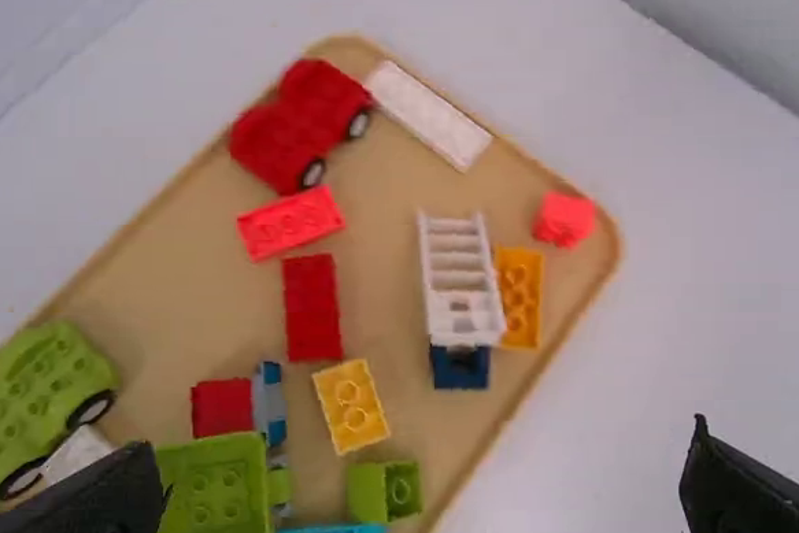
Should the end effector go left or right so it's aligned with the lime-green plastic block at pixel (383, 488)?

Left for the lime-green plastic block at pixel (383, 488).

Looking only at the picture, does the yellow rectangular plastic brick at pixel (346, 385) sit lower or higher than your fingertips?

The yellow rectangular plastic brick at pixel (346, 385) is higher in the picture.

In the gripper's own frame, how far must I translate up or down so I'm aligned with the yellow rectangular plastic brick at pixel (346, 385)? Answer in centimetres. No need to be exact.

It's 12 cm down in the gripper's frame.

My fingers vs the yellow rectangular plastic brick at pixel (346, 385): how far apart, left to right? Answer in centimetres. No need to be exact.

Maybe 4 cm to the left.

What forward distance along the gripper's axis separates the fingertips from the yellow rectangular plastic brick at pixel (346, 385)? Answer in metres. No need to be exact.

Roughly 0.18 m.

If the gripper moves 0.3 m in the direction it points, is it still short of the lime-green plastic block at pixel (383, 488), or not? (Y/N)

N

